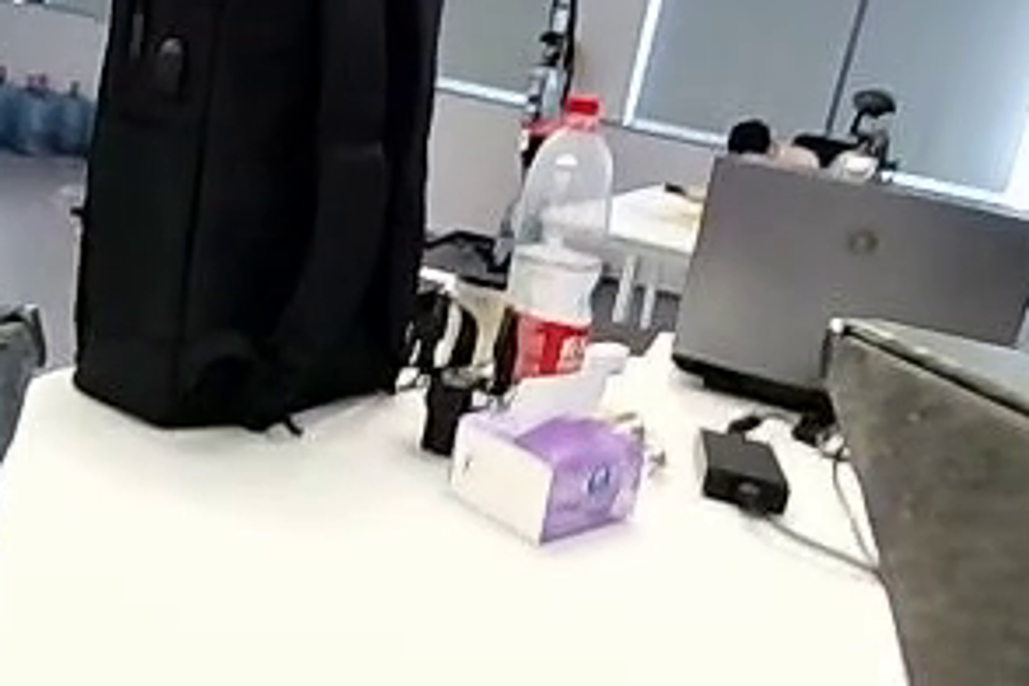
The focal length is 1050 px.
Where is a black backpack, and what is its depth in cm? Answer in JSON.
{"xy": [253, 218], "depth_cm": 78.2}
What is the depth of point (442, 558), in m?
0.717
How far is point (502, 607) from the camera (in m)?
0.669
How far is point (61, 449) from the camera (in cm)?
75.1
